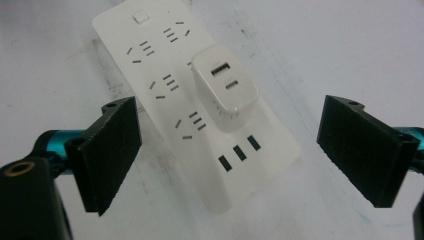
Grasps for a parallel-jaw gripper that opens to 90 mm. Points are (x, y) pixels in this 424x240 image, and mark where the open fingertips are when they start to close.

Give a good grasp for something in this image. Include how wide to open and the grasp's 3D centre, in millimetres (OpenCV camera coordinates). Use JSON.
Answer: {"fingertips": [[184, 123], [257, 68]], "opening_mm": 70, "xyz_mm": [8, -18, 162]}

